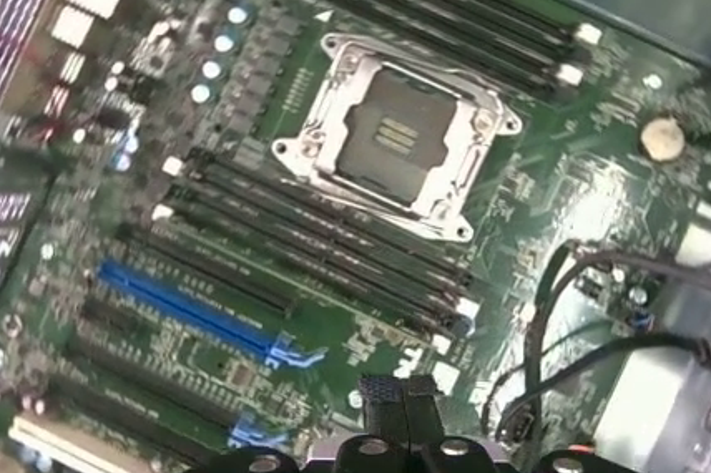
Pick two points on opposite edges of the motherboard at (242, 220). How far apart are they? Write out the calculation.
Real span ≈ 25.6 cm
Edge pixels: (41, 119), (520, 361)
Span in the image = √((520 - 41)² + (361 - 119)²) = 537 px
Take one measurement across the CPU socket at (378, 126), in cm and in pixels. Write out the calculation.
Real span ≈ 8.4 cm
Edge pixels: (315, 98), (477, 171)
Span in the image = √((477 - 315)² + (171 - 98)²) = 178 px
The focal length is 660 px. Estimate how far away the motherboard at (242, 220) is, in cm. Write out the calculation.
Depth = focal length × real span / span in the image = 660 × 25.6 / 537 = 31.5 cm
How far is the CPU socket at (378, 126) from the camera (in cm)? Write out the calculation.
Depth = focal length × real span / span in the image = 660 × 8.4 / 178 = 31.1 cm
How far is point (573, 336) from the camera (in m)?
0.307
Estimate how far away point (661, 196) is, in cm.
30.9
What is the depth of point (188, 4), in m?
0.320
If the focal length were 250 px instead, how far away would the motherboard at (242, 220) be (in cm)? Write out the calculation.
Depth = focal length × real span / span in the image = 250 × 25.6 / 537 = 11.9 cm
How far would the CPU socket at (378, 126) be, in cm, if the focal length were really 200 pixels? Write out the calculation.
Depth = focal length × real span / span in the image = 200 × 8.4 / 178 = 9.4 cm
